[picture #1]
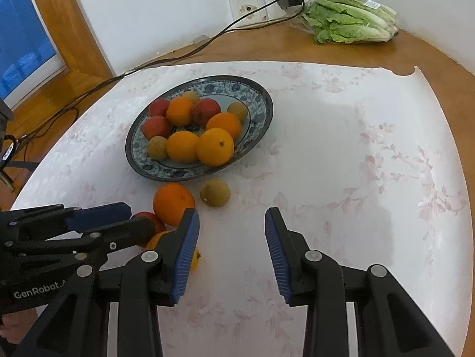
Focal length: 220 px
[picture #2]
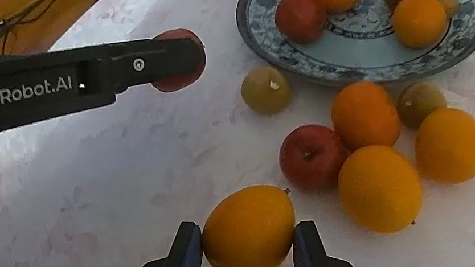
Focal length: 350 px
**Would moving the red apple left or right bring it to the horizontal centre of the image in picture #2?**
left

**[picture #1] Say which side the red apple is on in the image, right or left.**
left

